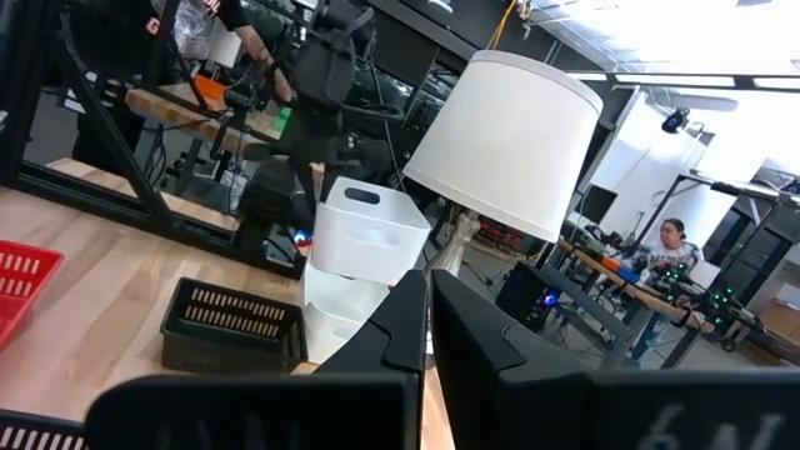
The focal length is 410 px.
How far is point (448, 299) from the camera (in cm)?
8.7
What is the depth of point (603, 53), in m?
4.01
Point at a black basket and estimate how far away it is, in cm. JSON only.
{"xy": [234, 331], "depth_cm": 51.1}
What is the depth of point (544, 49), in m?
4.12
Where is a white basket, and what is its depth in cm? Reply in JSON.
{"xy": [370, 225], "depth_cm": 45.3}
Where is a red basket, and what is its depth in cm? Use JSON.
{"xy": [29, 263], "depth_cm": 40.1}
